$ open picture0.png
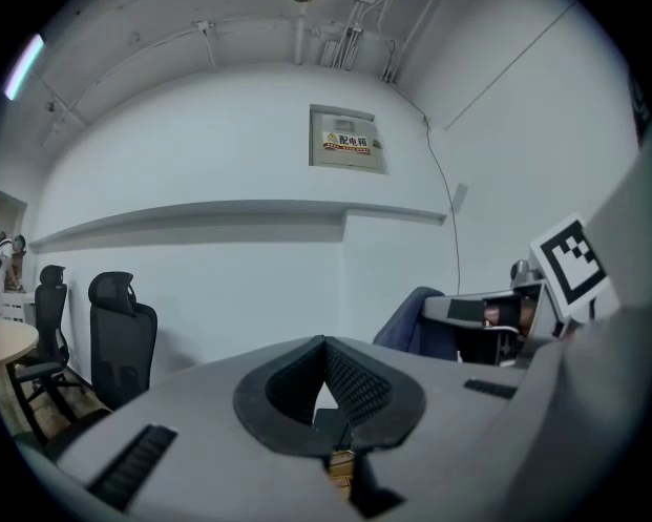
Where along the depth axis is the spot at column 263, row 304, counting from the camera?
The depth is 76.2cm.

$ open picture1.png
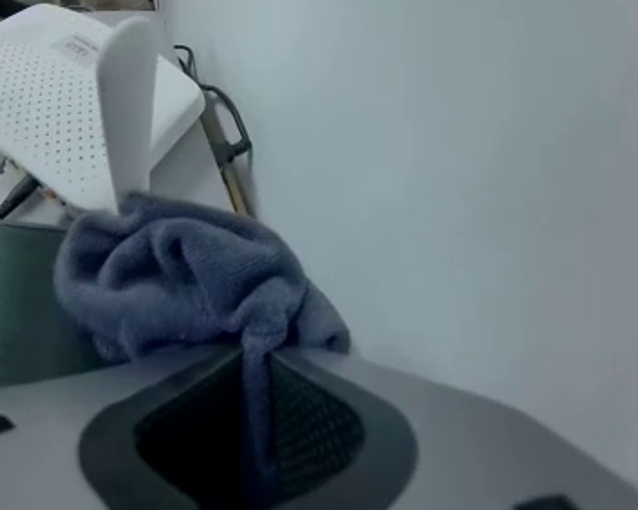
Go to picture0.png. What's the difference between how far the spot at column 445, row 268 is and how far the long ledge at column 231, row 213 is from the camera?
Depth difference is 11.7cm.

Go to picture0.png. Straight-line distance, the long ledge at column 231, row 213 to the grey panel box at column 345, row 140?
About 81.0cm apart.

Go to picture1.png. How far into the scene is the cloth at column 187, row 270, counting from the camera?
Around 9.6cm.

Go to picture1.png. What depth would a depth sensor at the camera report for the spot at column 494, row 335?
It's about 10.0cm away.

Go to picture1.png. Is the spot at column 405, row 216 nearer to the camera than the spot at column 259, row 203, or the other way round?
The spot at column 405, row 216.

